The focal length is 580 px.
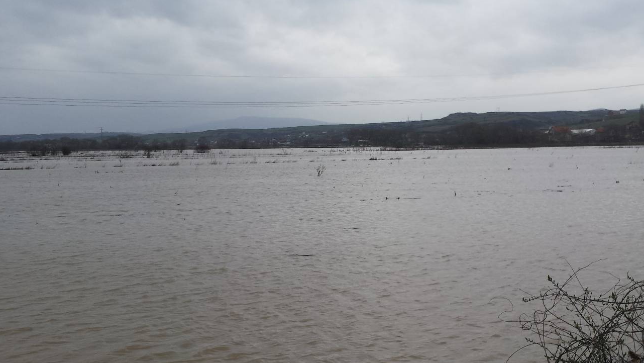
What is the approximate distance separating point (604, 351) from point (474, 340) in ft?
10.8

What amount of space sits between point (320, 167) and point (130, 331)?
31.4 m

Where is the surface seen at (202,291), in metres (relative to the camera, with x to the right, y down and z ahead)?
(-1.88, 1.75, 9.19)

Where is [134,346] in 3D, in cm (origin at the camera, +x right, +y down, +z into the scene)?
(-220, 195, 687)

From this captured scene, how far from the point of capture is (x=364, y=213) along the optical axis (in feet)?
59.1

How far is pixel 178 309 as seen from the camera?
8.27 metres

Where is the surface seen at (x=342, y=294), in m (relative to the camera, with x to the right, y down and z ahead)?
(0.32, 1.74, 8.84)

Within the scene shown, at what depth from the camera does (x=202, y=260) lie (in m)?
11.5

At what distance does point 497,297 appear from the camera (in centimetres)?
820

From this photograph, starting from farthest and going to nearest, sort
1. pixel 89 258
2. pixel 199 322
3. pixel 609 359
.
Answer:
pixel 89 258
pixel 199 322
pixel 609 359

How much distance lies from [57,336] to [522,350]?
18.3 ft

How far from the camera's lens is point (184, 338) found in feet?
23.4

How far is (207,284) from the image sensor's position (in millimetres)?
9654

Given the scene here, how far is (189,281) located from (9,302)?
2.62 metres

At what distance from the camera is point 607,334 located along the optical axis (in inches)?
140

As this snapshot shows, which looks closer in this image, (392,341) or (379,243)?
(392,341)

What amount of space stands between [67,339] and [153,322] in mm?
1053

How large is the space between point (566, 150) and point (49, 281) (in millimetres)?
74650

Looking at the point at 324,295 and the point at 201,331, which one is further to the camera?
the point at 324,295

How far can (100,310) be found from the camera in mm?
8256

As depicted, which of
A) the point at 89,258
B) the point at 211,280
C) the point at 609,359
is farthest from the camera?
the point at 89,258

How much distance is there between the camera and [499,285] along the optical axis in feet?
29.1
